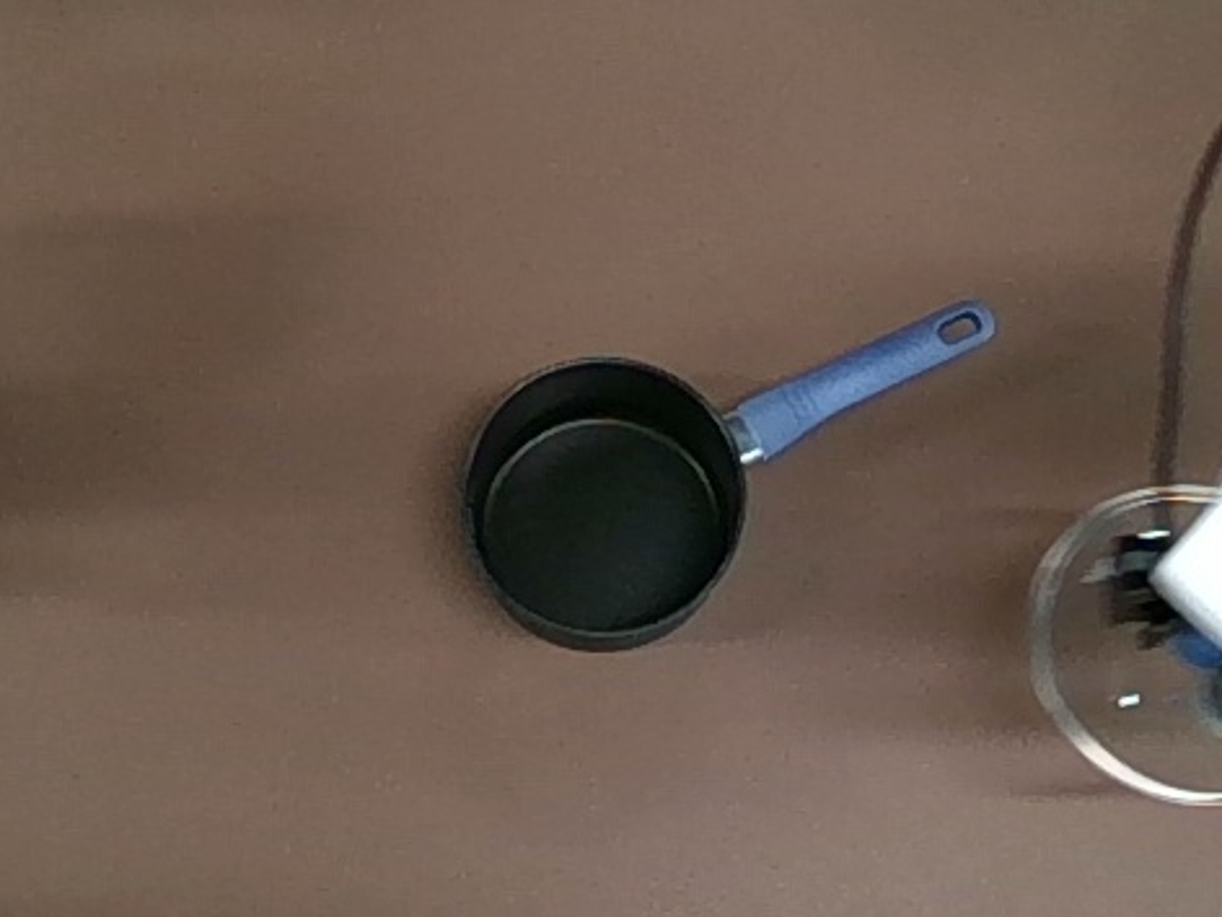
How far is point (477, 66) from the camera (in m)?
1.189
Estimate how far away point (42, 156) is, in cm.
116.6
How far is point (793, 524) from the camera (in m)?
1.082
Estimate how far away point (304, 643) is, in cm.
105.6
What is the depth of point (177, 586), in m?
1.069
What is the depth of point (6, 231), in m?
1.147
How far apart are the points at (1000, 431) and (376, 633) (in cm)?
42.5
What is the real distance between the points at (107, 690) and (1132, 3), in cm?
84.4
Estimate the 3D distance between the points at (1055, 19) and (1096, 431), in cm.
30.8
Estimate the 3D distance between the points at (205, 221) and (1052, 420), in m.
0.582
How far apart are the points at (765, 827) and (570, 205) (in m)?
0.428
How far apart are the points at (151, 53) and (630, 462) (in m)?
0.450
